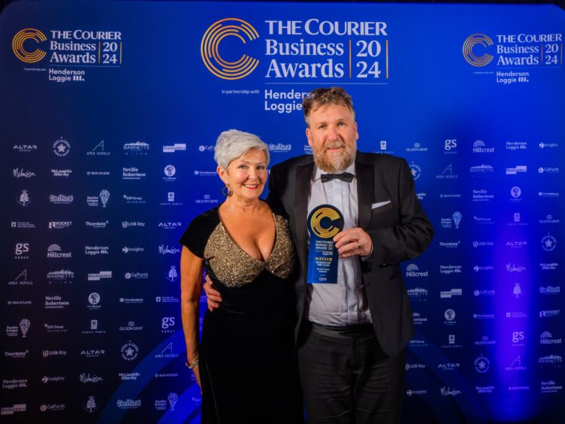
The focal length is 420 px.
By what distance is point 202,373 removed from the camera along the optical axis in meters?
2.16

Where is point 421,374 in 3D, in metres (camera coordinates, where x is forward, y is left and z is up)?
(3.10, -1.03, -1.21)

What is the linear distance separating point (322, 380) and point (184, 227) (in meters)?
1.60

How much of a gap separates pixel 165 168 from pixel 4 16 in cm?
157

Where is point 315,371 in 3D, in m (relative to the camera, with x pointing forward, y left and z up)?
(1.96, -0.16, -0.74)

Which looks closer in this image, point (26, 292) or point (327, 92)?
point (327, 92)

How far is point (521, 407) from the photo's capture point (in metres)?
3.08

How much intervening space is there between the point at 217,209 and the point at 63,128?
162 cm

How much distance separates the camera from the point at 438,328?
312 cm

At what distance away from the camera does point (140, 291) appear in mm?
3101

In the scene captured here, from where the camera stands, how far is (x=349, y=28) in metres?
3.09

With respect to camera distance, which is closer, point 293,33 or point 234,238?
point 234,238

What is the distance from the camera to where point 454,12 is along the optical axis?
3.08 meters

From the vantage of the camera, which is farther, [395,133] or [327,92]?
[395,133]

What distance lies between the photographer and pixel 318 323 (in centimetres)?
199

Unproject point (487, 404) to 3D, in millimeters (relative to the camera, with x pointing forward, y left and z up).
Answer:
(3095, -1530, -1429)

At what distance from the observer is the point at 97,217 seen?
3099 mm

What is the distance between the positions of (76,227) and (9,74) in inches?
47.1

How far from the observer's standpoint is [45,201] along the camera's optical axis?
3093 millimetres

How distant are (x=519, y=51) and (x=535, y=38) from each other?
0.49 feet

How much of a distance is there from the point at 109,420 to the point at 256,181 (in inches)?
87.6
